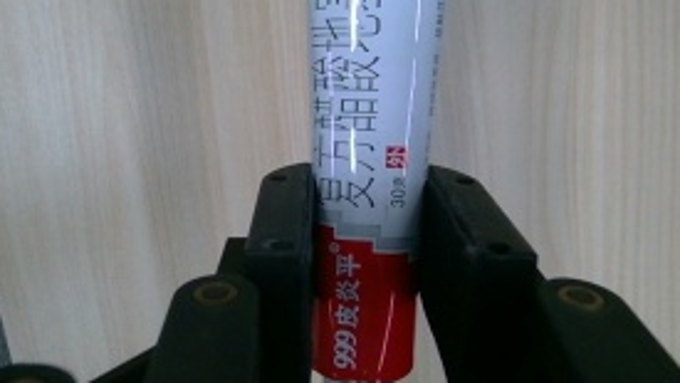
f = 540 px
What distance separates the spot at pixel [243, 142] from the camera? 234 mm.
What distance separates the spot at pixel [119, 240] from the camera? 236 mm.
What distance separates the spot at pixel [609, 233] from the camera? 280 mm.
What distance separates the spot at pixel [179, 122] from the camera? 226 mm.
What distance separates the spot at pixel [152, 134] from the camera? 226 mm.
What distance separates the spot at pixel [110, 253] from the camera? 237 mm.
